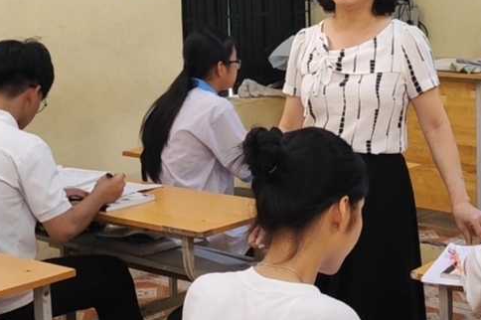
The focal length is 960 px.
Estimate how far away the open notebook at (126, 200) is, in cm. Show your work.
Opposite edges: (58, 174), (153, 199)
Real size ≈ 33.2 cm
Size in pixels = √((153 - 58)² + (199 - 174)²) = 98 px
Depth = focal length × real size / size in pixels = 960 × 33.2 / 98 = 325.2 cm
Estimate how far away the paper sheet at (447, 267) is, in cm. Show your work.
Opposite edges: (421, 281), (473, 246)
Real size ≈ 15.1 cm
Size in pixels = √((473 - 421)² + (281 - 246)²) = 63 px
Depth = focal length × real size / size in pixels = 960 × 15.1 / 63 = 230.1 cm
